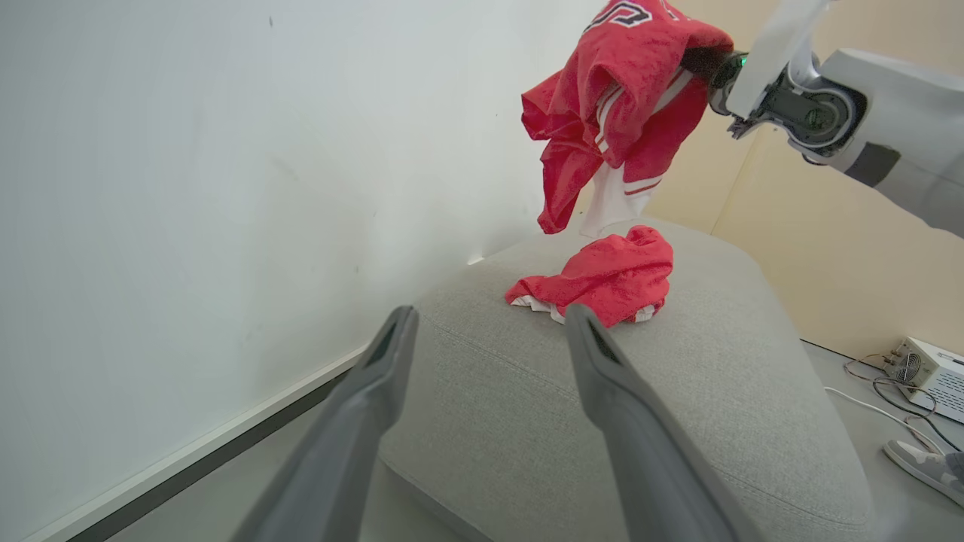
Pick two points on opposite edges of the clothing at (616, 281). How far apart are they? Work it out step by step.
Real span: about 17.8 cm
Edges: (537, 311), (672, 261)
Apparent span = sqrt((672 - 537)^2 + (311 - 261)^2) = 144 px
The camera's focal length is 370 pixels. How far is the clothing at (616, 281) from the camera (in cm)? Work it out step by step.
Distance from the camera = focal length * real span / apparent span = 370 * 17.8 / 144 = 45.7 cm
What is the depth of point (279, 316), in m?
0.545
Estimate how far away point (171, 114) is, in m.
0.341
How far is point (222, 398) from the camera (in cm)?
51.1
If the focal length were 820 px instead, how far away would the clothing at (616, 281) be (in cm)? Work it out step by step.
Distance from the camera = focal length * real span / apparent span = 820 * 17.8 / 144 = 101.4 cm
